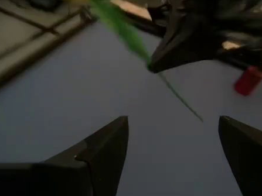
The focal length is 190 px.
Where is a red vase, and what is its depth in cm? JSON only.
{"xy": [250, 80], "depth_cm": 58.5}
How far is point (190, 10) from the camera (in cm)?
22.7
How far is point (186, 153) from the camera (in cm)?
43.4
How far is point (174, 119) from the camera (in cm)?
49.1
